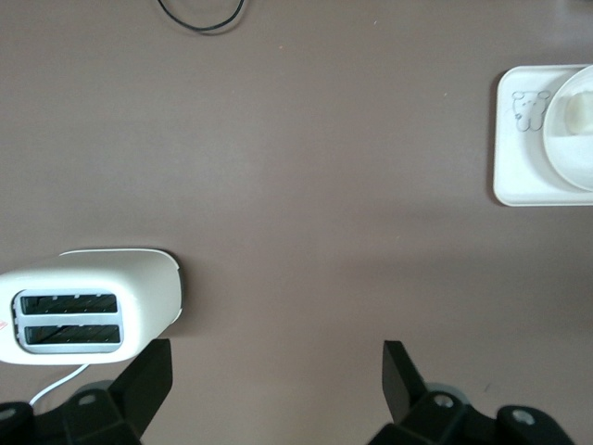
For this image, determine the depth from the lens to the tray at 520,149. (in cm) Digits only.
58.3
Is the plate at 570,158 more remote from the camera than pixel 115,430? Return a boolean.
true
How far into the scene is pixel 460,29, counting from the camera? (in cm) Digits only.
56.9
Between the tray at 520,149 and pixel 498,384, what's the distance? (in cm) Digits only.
40.7
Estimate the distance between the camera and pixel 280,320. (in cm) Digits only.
62.4
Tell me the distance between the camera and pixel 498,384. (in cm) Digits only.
62.9
